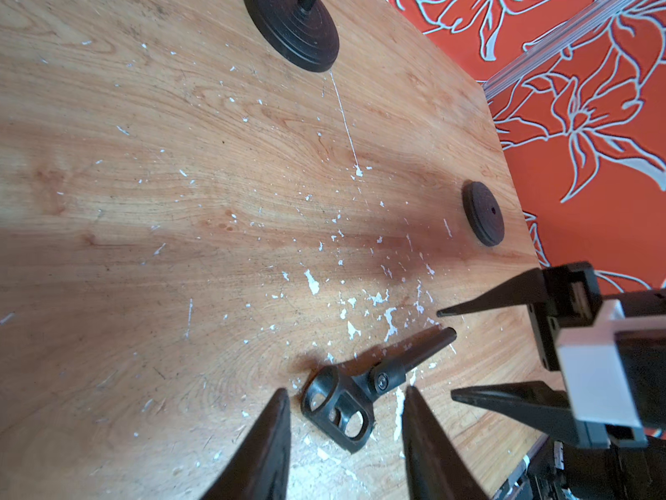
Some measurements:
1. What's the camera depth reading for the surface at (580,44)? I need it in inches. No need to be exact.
25
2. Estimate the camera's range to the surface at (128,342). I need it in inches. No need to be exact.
6
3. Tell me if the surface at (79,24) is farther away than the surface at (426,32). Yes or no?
no
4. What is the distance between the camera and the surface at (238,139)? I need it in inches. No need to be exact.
9
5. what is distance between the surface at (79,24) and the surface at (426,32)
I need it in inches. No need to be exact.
25
